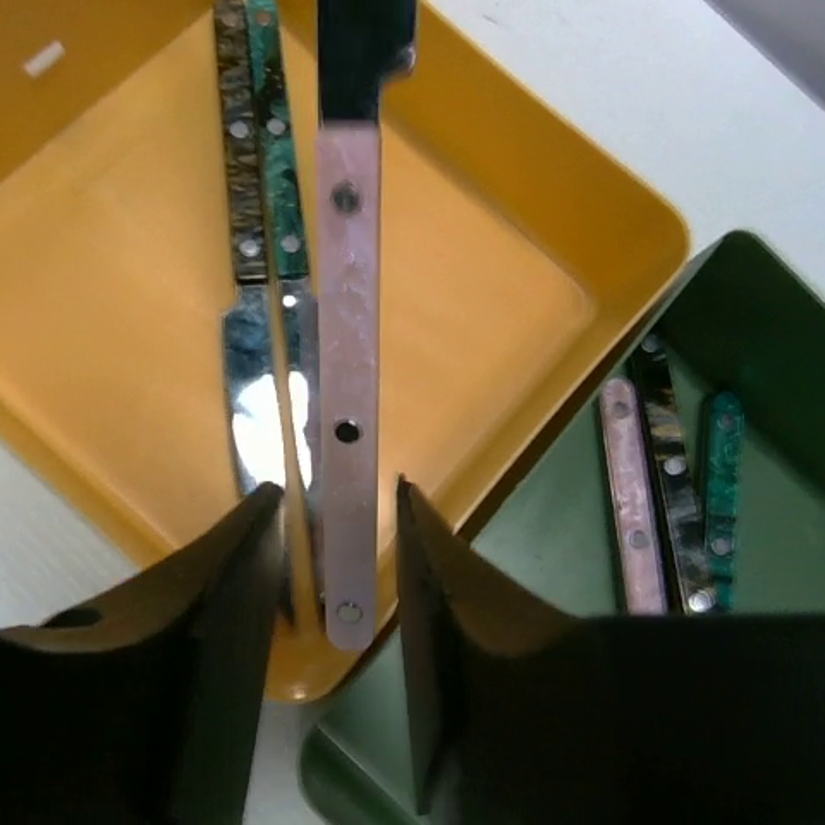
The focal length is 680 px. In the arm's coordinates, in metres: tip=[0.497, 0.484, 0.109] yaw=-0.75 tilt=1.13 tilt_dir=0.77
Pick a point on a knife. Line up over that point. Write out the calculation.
Knife: at (363, 35)
Where the gripper would land: (338, 497)
Offset right in the image ≈ -0.002 m
Offset up in the image ≈ 0.067 m
Image right, in the arm's axes = (cos(yaw), sin(yaw)) = (cos(-0.75), sin(-0.75)) = (0.732, -0.682)
Image up, in the arm's axes = (-sin(yaw), cos(yaw)) = (0.682, 0.732)
Move = offset right × image right + offset up × image up = -0.002 × (0.732, -0.682) + 0.067 × (0.682, 0.732) = (0.044, 0.050) m
New position = tip + move = (0.497, 0.484) + (0.044, 0.050) = (0.541, 0.534) m
Distance to move = √(0.044² + 0.050²) = 0.067 m
Lined up already (within 0.02 m)? 0.067 ≥ 0.02, so no
